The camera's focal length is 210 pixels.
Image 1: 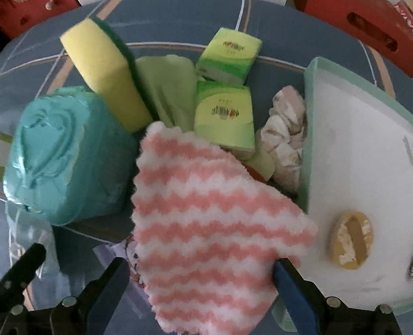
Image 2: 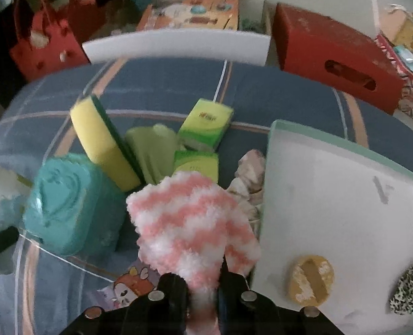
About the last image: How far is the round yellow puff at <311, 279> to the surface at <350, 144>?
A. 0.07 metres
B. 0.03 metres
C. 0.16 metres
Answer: C
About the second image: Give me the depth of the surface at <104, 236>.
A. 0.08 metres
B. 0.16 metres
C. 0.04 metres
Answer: B
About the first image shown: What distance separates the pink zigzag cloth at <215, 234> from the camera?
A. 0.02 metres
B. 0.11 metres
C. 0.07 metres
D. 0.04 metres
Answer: B
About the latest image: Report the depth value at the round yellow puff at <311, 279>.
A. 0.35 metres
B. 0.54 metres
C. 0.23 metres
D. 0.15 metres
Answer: D
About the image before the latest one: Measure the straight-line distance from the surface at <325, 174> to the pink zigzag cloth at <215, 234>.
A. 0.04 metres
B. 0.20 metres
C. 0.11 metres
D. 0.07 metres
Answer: C
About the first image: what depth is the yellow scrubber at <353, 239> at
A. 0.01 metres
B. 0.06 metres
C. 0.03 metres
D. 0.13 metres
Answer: D
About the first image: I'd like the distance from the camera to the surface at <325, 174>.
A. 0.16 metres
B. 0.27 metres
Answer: A
